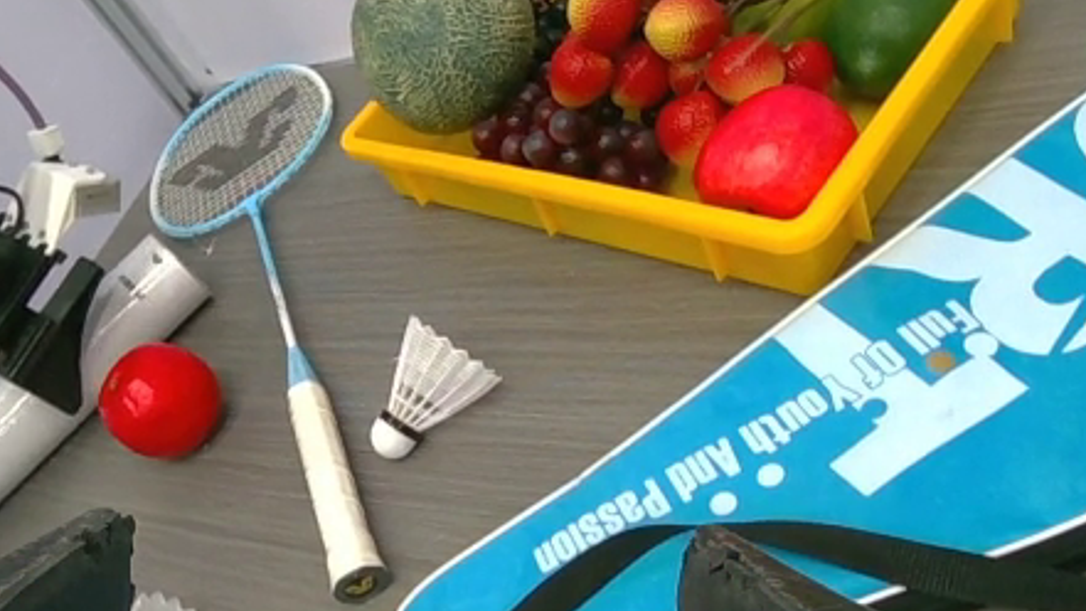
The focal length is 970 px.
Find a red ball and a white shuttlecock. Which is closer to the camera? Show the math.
Red ball: at (158, 402), depth ≈ 62.2 cm
White shuttlecock: at (439, 378), depth ≈ 53.4 cm
Compare the depths: 53.4 < 62.2
Closer to the camera: white shuttlecock
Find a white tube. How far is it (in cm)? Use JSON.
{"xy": [1, 439], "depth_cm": 71.4}
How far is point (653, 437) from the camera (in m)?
0.467
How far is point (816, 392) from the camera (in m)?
0.440
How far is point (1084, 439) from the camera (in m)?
0.372
